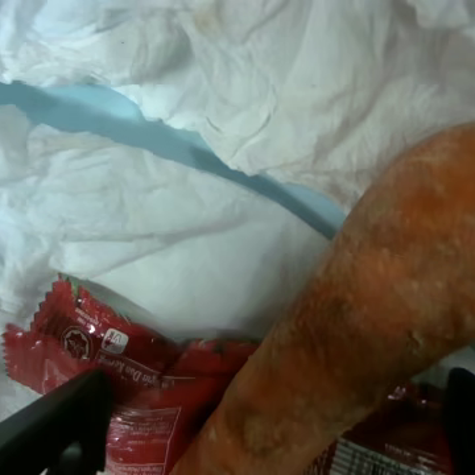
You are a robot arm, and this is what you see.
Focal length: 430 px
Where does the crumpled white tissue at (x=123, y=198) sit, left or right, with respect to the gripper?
Left, judging by the image.
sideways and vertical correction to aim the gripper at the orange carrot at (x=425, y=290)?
You'd go 26 millimeters right and 31 millimeters up.
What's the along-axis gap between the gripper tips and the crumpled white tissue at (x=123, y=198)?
Roughly 27 millimeters ahead of the tips.
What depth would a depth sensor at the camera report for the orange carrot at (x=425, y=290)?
Estimated at 74 millimeters.
